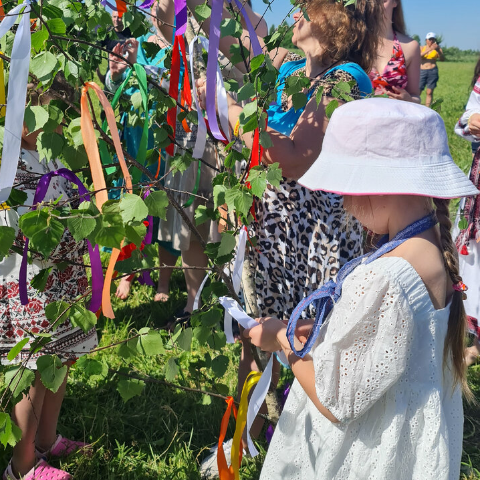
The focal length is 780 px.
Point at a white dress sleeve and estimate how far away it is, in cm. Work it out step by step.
Pixel: (362, 344)
Opposite edges: (339, 421), (380, 261)
Size in the image = √((380 - 339)² + (421 - 261)²) = 165 px
Physical size ≈ 31.5 cm
Distance from the camera = focal length · physical size / size in the image = 780 · 31.5 / 165 = 148.9 cm
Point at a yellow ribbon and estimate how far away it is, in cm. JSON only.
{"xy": [241, 426], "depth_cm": 179.1}
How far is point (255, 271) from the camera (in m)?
2.262
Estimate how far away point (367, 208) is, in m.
1.572
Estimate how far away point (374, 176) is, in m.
1.473
